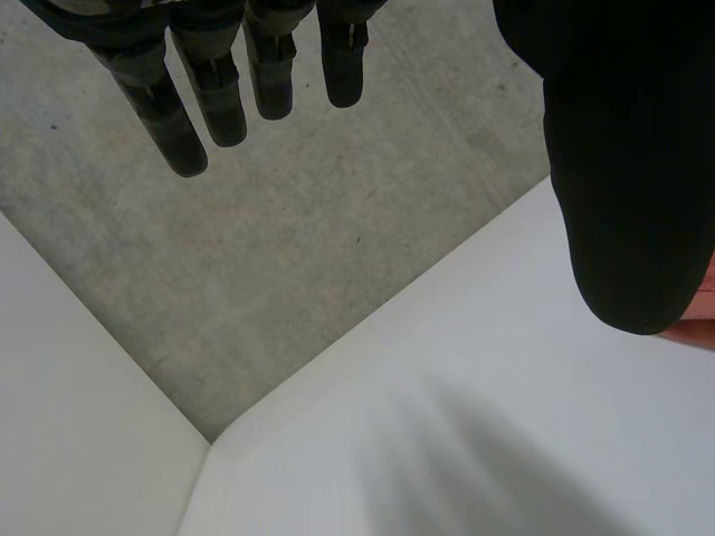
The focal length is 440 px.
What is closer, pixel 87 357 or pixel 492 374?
pixel 492 374

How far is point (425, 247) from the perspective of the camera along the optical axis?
2.170ft

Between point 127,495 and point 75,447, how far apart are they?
6.9 centimetres

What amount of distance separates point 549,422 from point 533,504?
5.3cm

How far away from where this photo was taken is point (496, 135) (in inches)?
25.83

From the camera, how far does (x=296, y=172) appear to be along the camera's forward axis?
24.64 inches

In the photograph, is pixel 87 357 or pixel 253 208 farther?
pixel 253 208

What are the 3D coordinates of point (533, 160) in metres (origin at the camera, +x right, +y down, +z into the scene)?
(0.267, -0.171, 0.668)

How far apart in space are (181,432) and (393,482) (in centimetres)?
41.1

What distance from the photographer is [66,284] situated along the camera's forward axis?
0.603m

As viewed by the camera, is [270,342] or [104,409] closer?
[104,409]

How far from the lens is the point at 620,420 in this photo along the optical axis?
0.218 m

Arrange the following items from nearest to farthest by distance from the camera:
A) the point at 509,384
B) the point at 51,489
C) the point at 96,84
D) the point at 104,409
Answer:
the point at 509,384
the point at 51,489
the point at 104,409
the point at 96,84

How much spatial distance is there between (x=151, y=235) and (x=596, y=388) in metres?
0.570

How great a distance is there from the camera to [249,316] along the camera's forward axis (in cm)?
64.0

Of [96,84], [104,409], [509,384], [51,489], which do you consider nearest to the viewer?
[509,384]

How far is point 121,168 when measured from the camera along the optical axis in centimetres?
59.5

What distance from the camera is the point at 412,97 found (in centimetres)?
63.4

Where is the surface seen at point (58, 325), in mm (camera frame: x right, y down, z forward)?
(-357, 64, 518)

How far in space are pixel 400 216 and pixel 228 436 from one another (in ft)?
1.302

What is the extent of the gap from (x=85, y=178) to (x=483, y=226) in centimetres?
56.8

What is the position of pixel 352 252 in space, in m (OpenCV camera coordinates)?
(-0.009, -0.028, 0.649)

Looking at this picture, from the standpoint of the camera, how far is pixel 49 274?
57.8 centimetres
